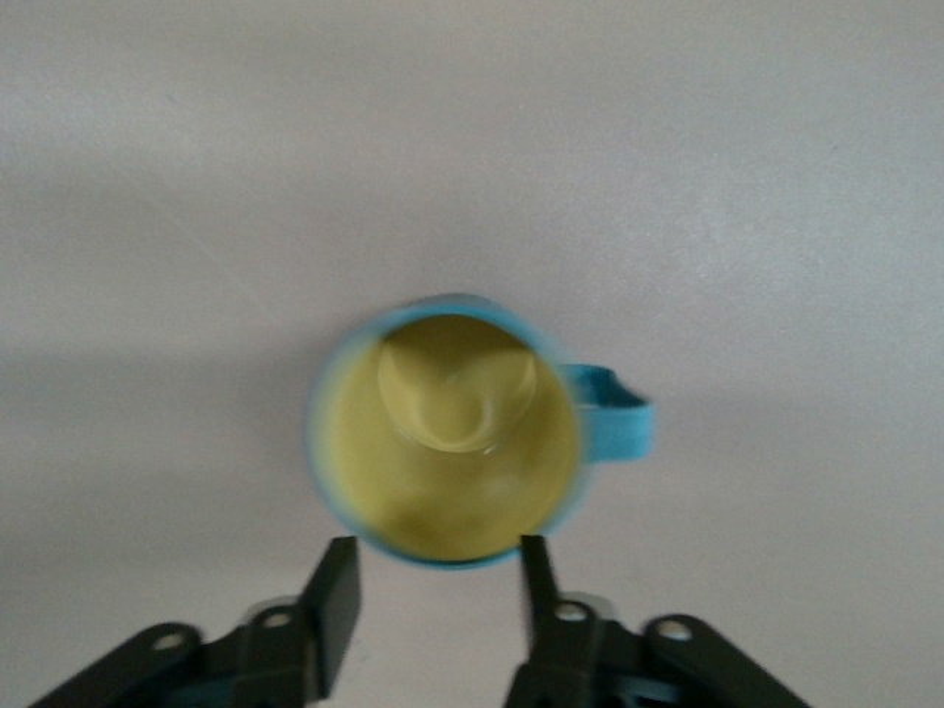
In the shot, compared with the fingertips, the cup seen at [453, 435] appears higher.
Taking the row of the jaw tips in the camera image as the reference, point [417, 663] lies below it.
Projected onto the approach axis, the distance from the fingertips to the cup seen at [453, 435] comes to 8.6 cm.
